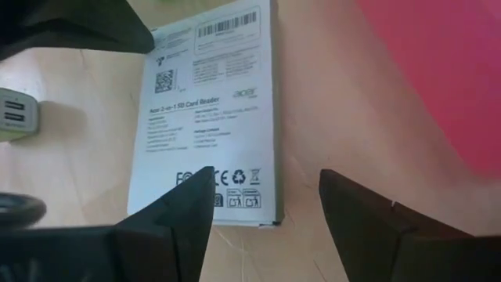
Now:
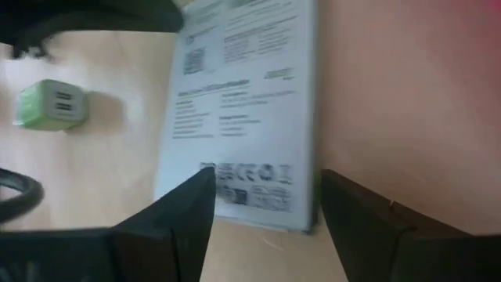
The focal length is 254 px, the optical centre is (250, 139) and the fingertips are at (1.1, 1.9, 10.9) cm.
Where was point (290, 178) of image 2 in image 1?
[260, 180]
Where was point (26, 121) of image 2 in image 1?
out of view
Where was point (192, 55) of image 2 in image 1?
[163, 75]
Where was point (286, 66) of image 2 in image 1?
[251, 86]
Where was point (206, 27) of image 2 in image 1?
[176, 51]
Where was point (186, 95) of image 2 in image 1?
[158, 111]
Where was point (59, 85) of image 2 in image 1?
[12, 94]
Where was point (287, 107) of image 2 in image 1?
[254, 121]
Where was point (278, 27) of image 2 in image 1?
[243, 54]
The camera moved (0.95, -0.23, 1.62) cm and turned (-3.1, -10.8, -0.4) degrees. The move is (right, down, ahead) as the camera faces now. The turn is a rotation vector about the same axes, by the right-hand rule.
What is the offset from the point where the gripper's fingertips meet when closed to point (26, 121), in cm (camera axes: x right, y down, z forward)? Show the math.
In image 1: out of view, so can't triangulate
Estimated depth ≈ 19.1 cm
Right of the camera ≈ -17.1 cm
Down from the camera ≈ -1.4 cm
Offset = (right, down, depth) − fingertips = (-17.1, -1.4, 19.1) − (1.1, 1.9, 10.9) = (-18.2, -3.3, 8.2) cm
Would the fingertips close on that exact spot? no
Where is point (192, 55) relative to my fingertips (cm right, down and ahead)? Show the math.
In image 1: (163, 75)
Lens distortion: small
Corrected for the turn = (163, 75) rotated by (3.1, 10.8, 0.4) degrees = (213, 63)
Shift in x = 213 − 192 = 21 px
Pixels from centre = 213 − 250 = -37 px
Depth = (focal length × move right − pixels from centre × move ahead) / shift = (254 × 0.95 − (-37) × 1.62) / 21 = (241.3 − (-59.94)) / 21 = 301.24 / 21 = 14.3 cm
Right of the camera = (x − centre x) × depth / focal length = (192 − 250) × 14.3 / 254 = -3.3 cm
Down from the camera = (y − centre y) × depth / focal length = (55 − 139) × 14.3 / 254 = -4.7 cm
Offset = (right, down, depth) − fingertips = (-3.3, -4.7, 14.3) − (1.1, 1.9, 10.9) = (-4.4, -6.6, 3.4) cm
Would the fingertips close on that exact spot? no
